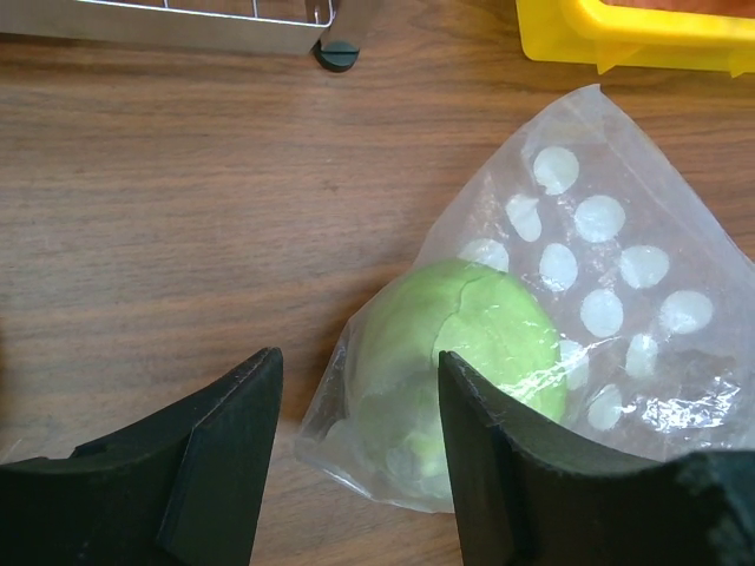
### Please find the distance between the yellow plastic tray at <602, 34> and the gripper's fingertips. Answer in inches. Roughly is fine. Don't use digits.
eight inches

